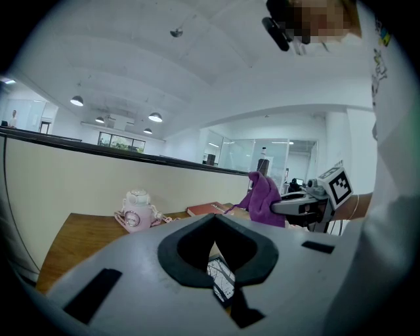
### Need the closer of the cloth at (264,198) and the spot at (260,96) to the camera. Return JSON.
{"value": "cloth at (264,198)"}

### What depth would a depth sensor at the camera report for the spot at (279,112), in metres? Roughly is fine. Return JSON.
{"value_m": 1.4}

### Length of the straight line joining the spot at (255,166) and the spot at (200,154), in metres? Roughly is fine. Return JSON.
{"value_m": 2.0}

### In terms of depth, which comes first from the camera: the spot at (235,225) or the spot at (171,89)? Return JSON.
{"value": "spot at (235,225)"}

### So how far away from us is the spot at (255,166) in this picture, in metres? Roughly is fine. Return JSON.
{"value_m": 3.5}

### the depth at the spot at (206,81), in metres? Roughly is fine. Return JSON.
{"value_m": 2.6}

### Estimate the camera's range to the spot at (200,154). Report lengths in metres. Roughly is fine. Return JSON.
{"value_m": 3.4}

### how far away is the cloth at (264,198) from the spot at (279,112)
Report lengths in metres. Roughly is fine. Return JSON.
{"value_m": 1.9}

